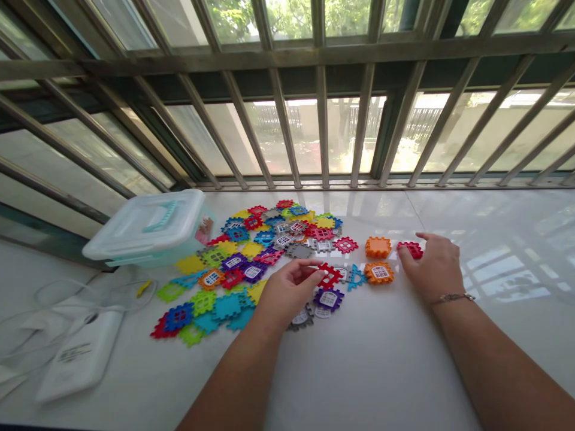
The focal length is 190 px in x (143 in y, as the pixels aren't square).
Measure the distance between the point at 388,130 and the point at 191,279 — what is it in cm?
71.6

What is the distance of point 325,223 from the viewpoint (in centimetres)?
50.7

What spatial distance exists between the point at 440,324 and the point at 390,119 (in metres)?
0.62

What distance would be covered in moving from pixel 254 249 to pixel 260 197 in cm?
29.8

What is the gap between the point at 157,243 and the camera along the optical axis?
1.310 feet

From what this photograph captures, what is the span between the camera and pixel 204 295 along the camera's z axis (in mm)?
423

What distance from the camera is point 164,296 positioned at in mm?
446

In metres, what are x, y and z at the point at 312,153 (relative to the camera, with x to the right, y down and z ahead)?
(0.597, -1.841, 4.147)

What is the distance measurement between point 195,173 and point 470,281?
1.37m

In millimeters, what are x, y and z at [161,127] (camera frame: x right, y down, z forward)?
(-371, -353, 653)

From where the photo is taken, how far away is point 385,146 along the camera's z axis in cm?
53.2

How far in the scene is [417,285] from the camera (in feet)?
1.00

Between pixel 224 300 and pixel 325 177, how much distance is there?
51.2cm

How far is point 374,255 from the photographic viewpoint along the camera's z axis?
386 mm

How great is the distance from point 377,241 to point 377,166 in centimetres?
38.0

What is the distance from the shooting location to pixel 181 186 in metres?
0.81

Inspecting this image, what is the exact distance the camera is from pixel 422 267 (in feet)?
0.98

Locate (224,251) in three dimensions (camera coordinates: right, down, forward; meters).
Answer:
(-0.147, 0.116, 0.492)
